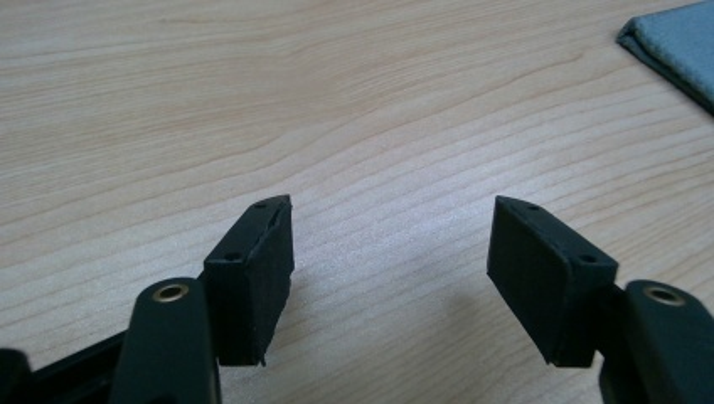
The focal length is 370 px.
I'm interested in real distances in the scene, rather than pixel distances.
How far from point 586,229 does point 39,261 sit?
17.8 centimetres

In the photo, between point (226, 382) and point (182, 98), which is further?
point (182, 98)

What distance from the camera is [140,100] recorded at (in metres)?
0.150

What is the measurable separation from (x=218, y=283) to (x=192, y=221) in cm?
6.1

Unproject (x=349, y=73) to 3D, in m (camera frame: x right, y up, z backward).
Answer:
(-0.003, 0.058, -0.165)

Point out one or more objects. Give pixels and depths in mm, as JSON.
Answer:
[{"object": "cloth", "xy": [674, 41], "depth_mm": 180}]

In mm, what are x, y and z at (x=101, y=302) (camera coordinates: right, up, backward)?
(-74, -29, -105)

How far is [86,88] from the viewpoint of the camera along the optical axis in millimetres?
152

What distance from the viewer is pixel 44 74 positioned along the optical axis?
15.5 cm

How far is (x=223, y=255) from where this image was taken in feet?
0.226

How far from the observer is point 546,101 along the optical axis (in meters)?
0.161

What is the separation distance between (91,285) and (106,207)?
0.027m

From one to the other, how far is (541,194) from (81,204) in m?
0.161

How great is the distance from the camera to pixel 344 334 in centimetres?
10.4

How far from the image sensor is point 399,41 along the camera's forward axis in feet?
0.593

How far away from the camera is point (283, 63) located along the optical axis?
0.547ft

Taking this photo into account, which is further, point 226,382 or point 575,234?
point 226,382

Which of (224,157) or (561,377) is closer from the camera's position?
(561,377)
